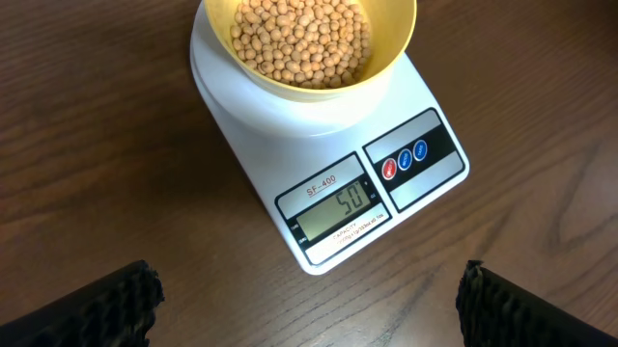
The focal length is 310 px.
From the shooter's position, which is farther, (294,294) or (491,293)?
(294,294)

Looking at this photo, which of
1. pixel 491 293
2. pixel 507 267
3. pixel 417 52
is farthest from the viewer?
pixel 417 52

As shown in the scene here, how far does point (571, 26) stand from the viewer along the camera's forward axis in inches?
11.87

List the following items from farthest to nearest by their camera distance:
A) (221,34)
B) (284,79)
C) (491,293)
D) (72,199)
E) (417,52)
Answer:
(417,52)
(72,199)
(284,79)
(221,34)
(491,293)

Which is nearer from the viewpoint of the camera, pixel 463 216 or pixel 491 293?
pixel 491 293

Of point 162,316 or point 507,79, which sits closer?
point 162,316

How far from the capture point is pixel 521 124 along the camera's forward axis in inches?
10.79

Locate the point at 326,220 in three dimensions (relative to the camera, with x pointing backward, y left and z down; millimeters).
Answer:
(-216, -10, 32)

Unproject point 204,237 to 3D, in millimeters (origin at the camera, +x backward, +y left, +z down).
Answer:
(-221, 76, 45)

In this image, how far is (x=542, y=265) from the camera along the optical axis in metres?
0.253

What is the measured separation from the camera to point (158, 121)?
231 millimetres

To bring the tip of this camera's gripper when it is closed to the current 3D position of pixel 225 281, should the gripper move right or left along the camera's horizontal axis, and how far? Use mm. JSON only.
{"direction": "left", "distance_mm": 59}

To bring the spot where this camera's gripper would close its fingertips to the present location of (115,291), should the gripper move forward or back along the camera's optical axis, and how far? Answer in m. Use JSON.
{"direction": "back", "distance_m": 0.020}

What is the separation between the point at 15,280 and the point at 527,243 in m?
0.372

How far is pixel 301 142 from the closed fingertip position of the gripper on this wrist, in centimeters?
13.5

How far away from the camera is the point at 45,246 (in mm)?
207

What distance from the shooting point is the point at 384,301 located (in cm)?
23.1

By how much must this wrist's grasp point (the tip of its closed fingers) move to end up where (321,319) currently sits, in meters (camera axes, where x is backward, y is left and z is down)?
(-0.127, -0.007, 0.070)

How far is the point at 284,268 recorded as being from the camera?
22.5 centimetres

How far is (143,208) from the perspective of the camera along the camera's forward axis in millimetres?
219

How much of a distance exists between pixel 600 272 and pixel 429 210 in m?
0.157

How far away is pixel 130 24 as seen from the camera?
0.793ft

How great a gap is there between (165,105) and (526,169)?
11.80 inches

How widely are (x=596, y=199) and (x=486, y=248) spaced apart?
11.8 cm

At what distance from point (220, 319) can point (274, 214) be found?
0.268 feet

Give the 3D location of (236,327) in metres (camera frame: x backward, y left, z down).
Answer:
(-0.214, 0.052, 0.105)

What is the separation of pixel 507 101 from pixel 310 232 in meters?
0.213
